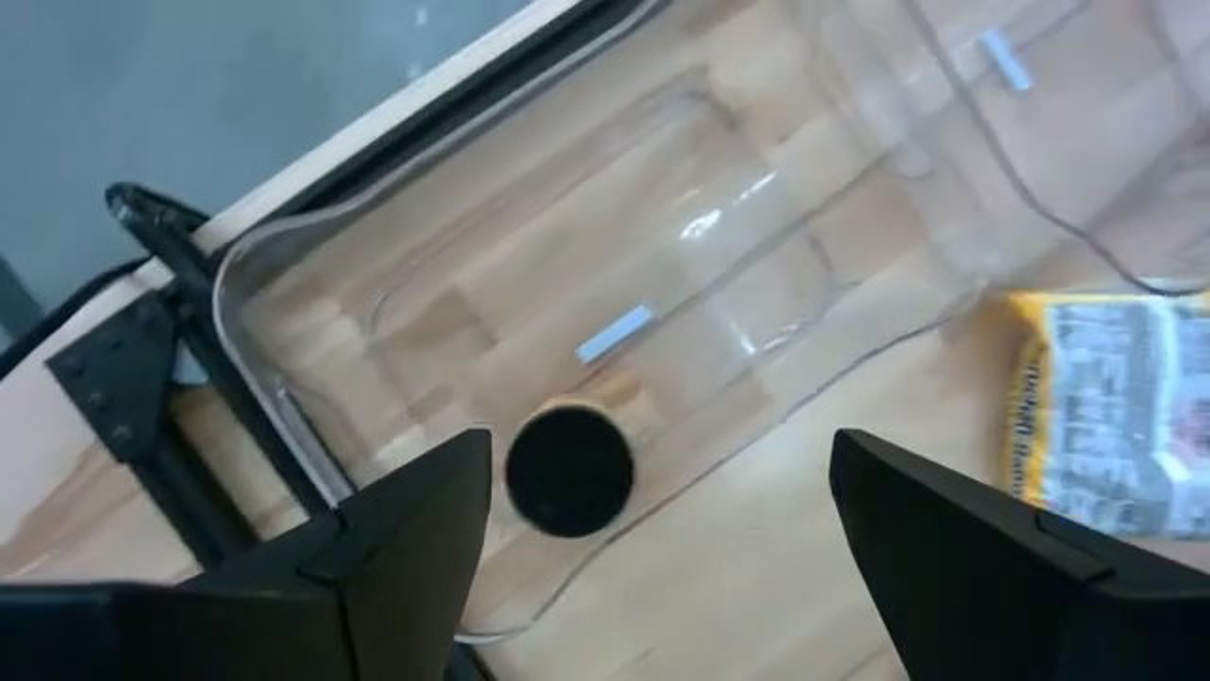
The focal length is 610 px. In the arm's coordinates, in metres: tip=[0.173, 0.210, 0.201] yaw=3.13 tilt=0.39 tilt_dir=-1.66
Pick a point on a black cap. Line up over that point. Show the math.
Black cap: pixel (566, 470)
Going straight down, the gripper lands at: (618, 400)
Error right in the picture: about -0.023 m
Error up in the picture: about -0.018 m
Picture right, in the arm's axes = (cos(yaw), sin(yaw)) = (cos(3.13), sin(3.13)) = (-1.000, 0.012)
Picture up, in the arm's axes = (-sin(yaw), cos(yaw)) = (-0.012, -1.000)
Move = error right * picture right + error up * picture up = -0.023 * (-1.000, 0.012) + (-0.018) * (-0.012, -1.000) = (0.023, 0.018) m
New position = tip + move = (0.173, 0.210) + (0.023, 0.018) = (0.196, 0.228) m
Distance to move = sqrt(0.023^2 + 0.018^2) = 0.029 m
Lined up to begin with (within 0.02 m)? 0.029 >= 0.02, so no
